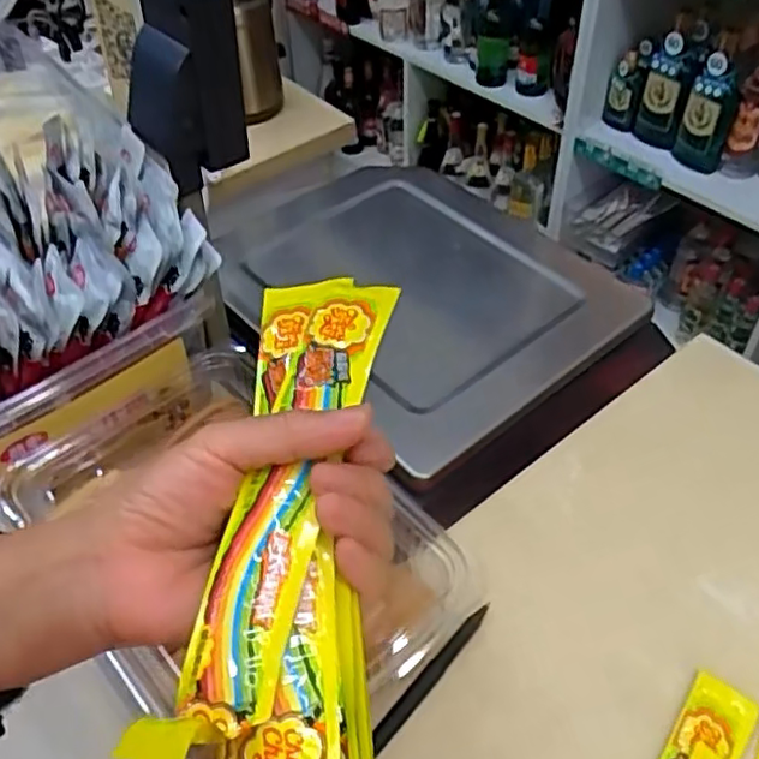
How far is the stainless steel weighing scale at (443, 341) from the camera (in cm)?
73.1
